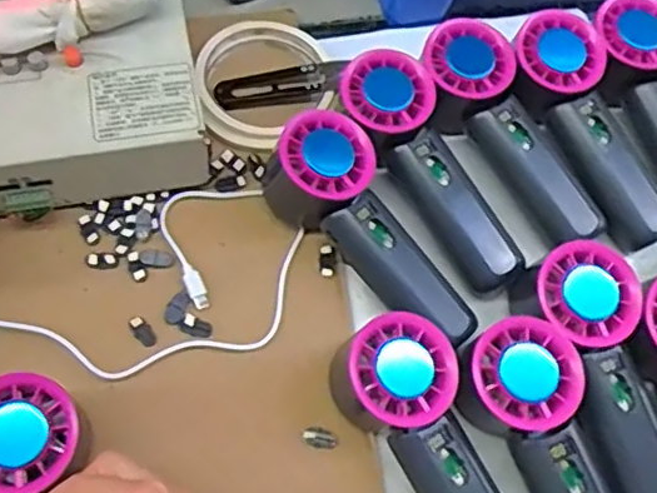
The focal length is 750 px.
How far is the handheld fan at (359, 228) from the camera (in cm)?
43.2
